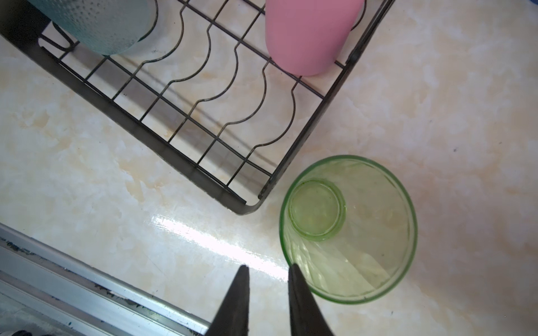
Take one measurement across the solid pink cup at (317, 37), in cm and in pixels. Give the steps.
Physical span ≈ 6.9 cm
Edges: (265, 37), (346, 37)
Span in the image = 346 - 265 = 81 px
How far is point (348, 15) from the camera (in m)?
0.128
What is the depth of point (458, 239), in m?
0.199
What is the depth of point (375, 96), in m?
0.210
